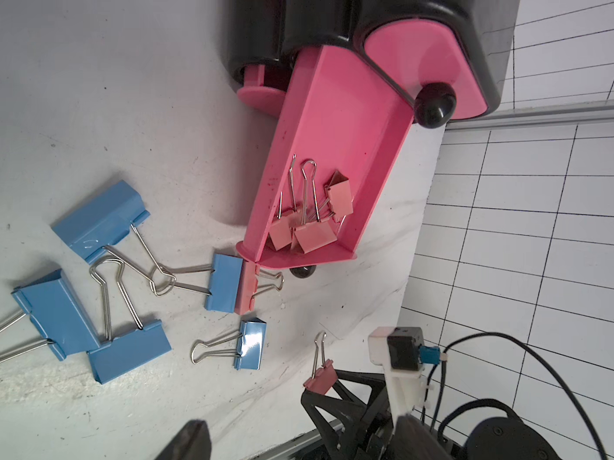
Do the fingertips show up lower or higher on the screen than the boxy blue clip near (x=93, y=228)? Lower.
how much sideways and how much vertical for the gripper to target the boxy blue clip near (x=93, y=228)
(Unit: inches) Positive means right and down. -4.9, -0.9
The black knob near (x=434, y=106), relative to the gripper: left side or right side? right
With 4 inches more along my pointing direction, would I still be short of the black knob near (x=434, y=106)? Yes.
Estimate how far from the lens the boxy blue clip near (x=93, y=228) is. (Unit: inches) 7.3
